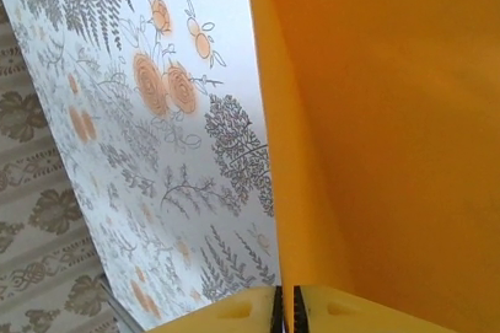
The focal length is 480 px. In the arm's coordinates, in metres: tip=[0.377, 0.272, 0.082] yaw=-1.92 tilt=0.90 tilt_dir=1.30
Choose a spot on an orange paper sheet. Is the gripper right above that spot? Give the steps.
Orange paper sheet: pixel (439, 164)
Going straight down, the gripper lands at: (478, 176)
Offset right in the picture ≈ -0.012 m
Offset up in the picture ≈ -0.002 m
Picture right, in the arm's axes = (cos(yaw), sin(yaw)) = (cos(-1.92), sin(-1.92)) = (-0.342, -0.940)
Picture up, in the arm's axes = (-sin(yaw), cos(yaw)) = (0.940, -0.342)
Move = offset right × picture right + offset up × picture up = -0.012 × (-0.342, -0.940) + (-0.002) × (0.940, -0.342) = (0.002, 0.012) m
Target = tip + move = (0.377, 0.272) + (0.002, 0.012) = (0.379, 0.284) m
Length of the move = √(0.002² + 0.012²) = 0.012 m
Lined up (within 0.02 m)? 0.012 < 0.02, so yes
